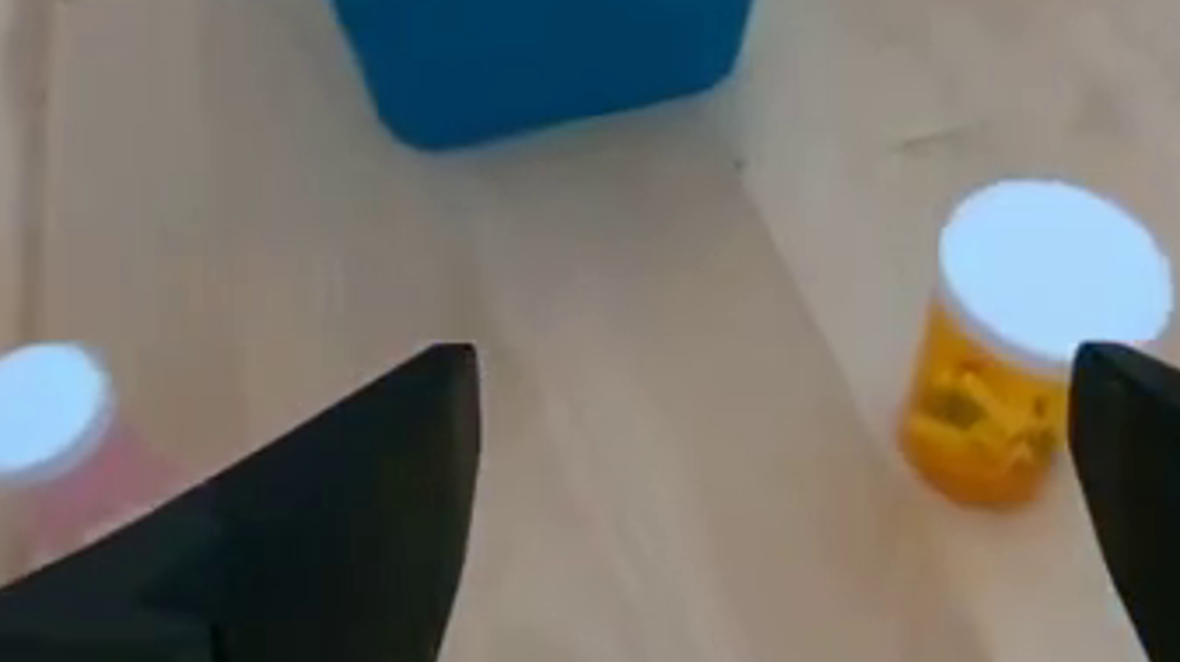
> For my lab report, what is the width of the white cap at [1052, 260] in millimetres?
about 43 millimetres
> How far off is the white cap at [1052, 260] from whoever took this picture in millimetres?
about 216 millimetres
